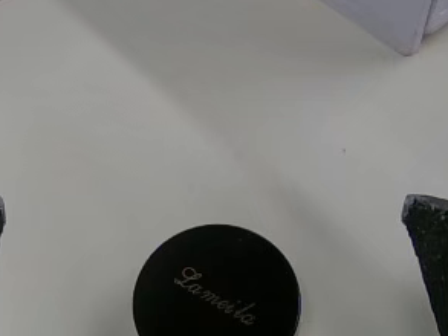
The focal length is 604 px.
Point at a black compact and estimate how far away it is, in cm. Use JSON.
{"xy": [216, 310], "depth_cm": 18.7}
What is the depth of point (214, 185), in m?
0.240
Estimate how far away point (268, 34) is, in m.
0.283
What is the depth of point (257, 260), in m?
0.194
